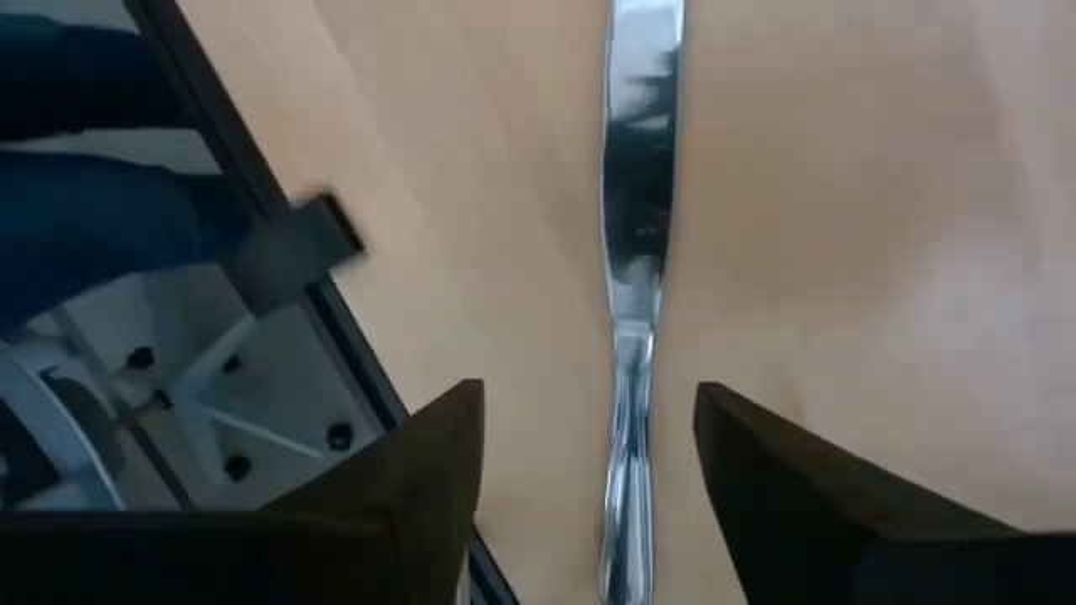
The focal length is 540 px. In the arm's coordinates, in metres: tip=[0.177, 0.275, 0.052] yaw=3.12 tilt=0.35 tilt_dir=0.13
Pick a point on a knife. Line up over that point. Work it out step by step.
Knife: at (639, 252)
Spot straight below the gripper: (640, 302)
Gap right in the image ≈ -0.001 m
Gap up in the image ≈ 0.015 m
Image right, in the arm's axes = (cos(yaw), sin(yaw)) = (cos(3.12), sin(3.12)) = (-1.000, 0.022)
Image up, in the arm's axes = (-sin(yaw), cos(yaw)) = (-0.022, -1.000)
Move = gap right × image right + gap up × image up = -0.001 × (-1.000, 0.022) + 0.015 × (-0.022, -1.000) = (0.001, -0.015) m
New position = tip + move = (0.177, 0.275) + (0.001, -0.015) = (0.178, 0.260) m
Length of the move = √(0.001² + (-0.015)²) = 0.015 m
Lined up to begin with (within 0.02 m)? 0.015 < 0.02, so yes
